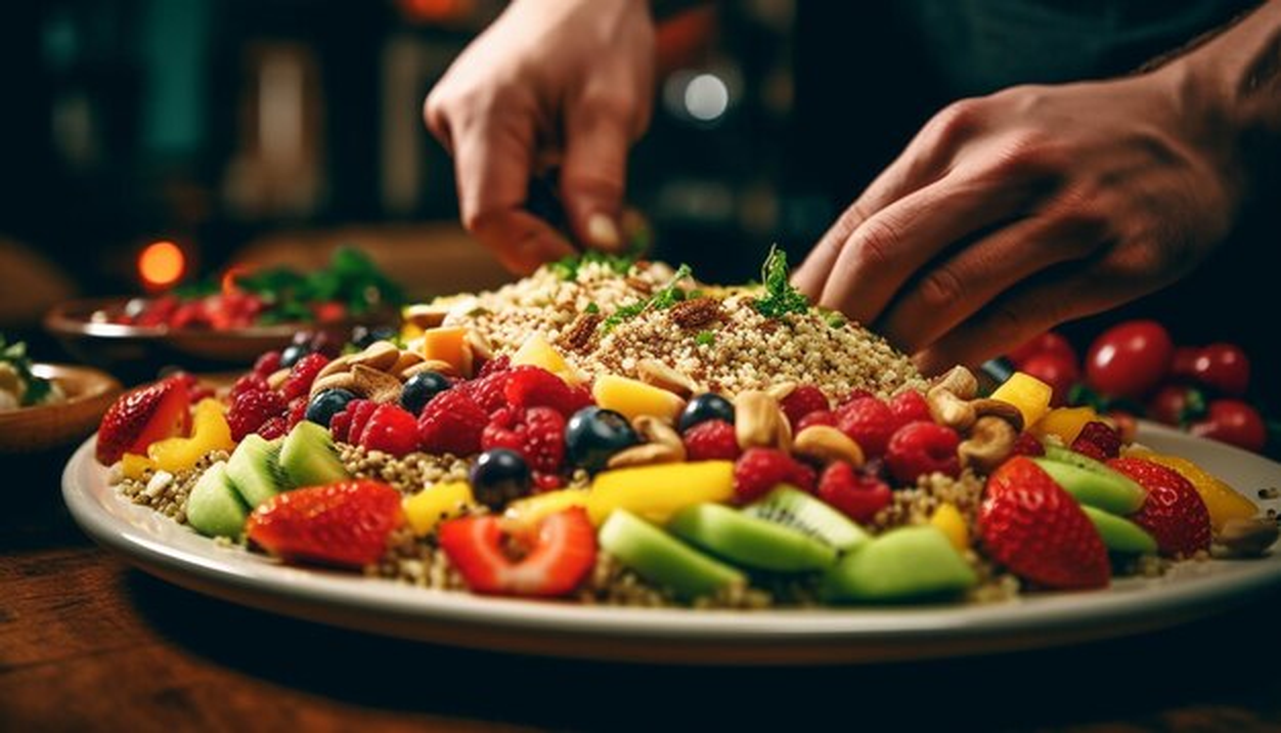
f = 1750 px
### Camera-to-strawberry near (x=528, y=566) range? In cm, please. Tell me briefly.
About 41.2 cm.

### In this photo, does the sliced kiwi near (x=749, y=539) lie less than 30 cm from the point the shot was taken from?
no

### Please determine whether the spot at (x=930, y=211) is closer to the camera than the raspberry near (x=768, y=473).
no

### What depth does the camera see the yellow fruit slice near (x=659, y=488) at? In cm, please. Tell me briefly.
Around 43.4 cm.

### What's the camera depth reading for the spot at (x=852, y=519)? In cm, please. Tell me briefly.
Its depth is about 43.9 cm.

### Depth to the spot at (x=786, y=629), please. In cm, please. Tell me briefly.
38.4 cm, roughly.

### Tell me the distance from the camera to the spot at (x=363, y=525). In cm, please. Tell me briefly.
Around 43.4 cm.

